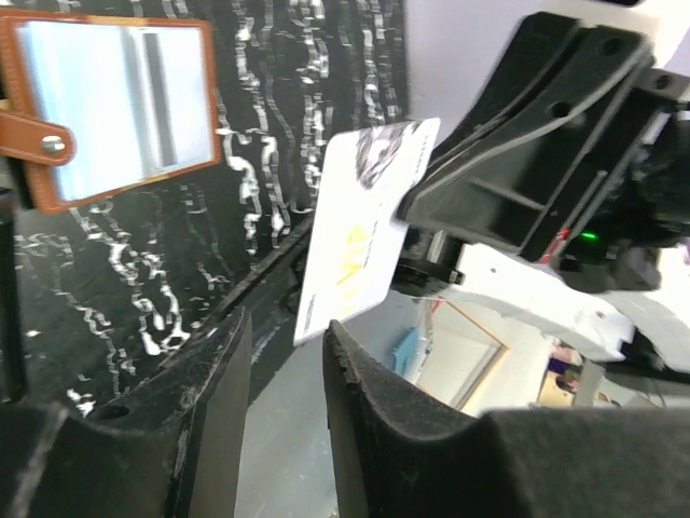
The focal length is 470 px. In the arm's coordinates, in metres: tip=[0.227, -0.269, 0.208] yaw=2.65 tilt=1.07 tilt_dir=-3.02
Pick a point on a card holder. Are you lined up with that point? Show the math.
Card holder: pixel (104, 119)
Going straight down, the gripper lands at: (23, 238)
Error right in the image ≈ 0.070 m
Error up in the image ≈ 0.055 m
Image right, in the arm's axes = (cos(yaw), sin(yaw)) = (cos(2.65), sin(2.65)) = (-0.882, 0.472)
Image up, in the arm's axes = (-sin(yaw), cos(yaw)) = (-0.472, -0.882)
Move = error right × image right + error up × image up = 0.070 × (-0.882, 0.472) + 0.055 × (-0.472, -0.882) = (-0.088, -0.015) m
New position = tip + move = (0.227, -0.269) + (-0.088, -0.015) = (0.139, -0.284) m
Length of the move = √((-0.088)² + (-0.015)²) = 0.089 m
Lined up (within 0.02 m)? 0.089 ≥ 0.02, so no
